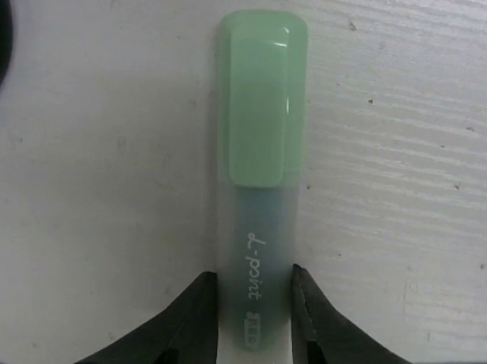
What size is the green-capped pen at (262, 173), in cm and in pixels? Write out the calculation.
Physical size: about 10.1 cm
Edge pixels: (262, 11), (262, 348)
Size in pixels = 348 - 11 = 337 px
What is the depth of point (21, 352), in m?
0.164
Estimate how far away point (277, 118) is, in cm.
12.4
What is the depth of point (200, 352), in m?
0.103
